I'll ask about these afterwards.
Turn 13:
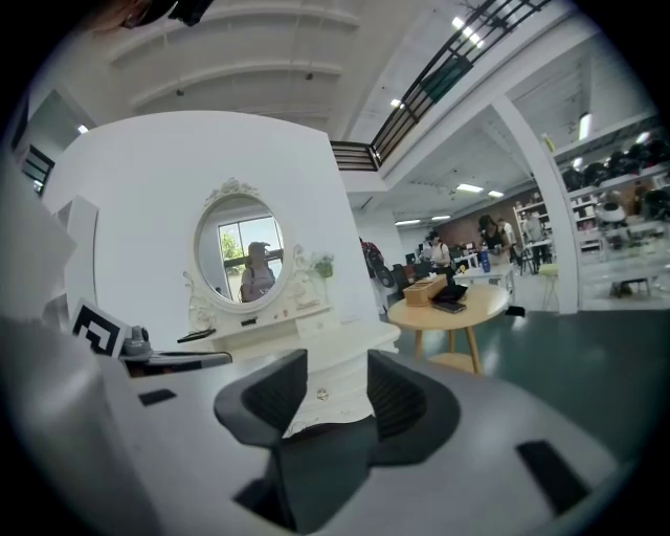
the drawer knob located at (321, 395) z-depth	37 centimetres
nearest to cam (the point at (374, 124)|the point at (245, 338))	the point at (245, 338)
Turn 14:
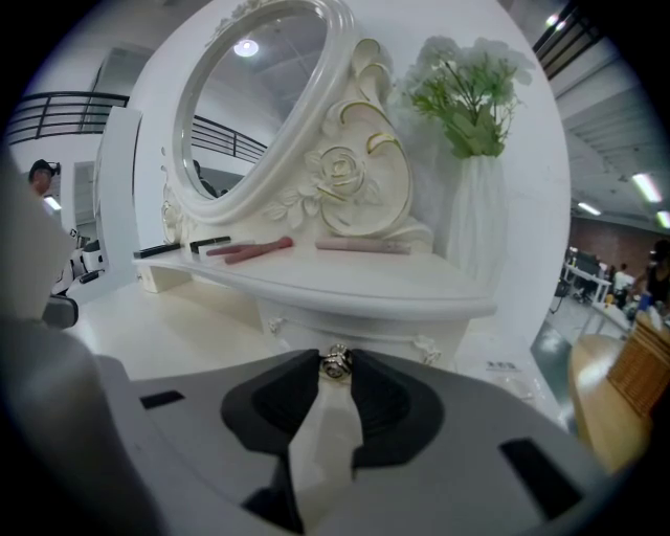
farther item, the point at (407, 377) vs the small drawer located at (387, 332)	the small drawer located at (387, 332)
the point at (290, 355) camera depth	9 centimetres
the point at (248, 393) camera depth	5 centimetres
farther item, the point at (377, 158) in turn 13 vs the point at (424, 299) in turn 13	the point at (377, 158) in turn 13
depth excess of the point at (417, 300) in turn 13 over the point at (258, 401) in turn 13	69 centimetres
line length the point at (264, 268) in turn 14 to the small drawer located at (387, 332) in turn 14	11 centimetres
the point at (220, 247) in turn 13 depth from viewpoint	70 centimetres
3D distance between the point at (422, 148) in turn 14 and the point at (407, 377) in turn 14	23 centimetres
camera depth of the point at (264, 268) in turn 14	13 centimetres
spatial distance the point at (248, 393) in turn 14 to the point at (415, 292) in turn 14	10 centimetres
